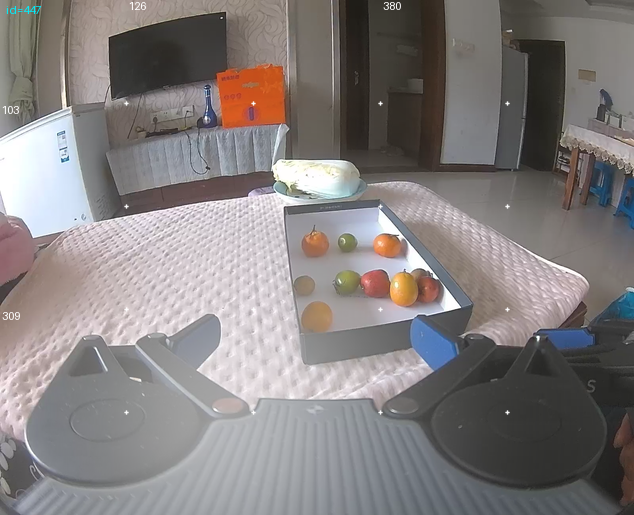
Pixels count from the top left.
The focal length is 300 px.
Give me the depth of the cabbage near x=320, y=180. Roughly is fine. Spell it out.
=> sixty-one centimetres
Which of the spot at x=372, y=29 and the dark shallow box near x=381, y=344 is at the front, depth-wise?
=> the dark shallow box near x=381, y=344
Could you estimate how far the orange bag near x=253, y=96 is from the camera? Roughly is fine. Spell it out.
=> one hundred sixty-three centimetres
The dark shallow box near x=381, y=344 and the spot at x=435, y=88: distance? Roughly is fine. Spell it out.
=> two hundred eighty centimetres
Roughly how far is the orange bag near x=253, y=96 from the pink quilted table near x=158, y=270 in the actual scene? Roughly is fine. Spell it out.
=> one hundred fifty-seven centimetres
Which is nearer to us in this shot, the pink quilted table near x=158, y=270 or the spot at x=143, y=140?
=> the pink quilted table near x=158, y=270
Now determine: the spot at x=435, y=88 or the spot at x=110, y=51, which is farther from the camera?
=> the spot at x=435, y=88
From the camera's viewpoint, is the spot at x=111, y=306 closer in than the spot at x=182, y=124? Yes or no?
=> yes
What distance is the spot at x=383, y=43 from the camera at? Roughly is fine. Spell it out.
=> two hundred ninety-six centimetres
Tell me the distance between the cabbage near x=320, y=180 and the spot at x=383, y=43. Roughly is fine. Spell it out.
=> three hundred forty-six centimetres
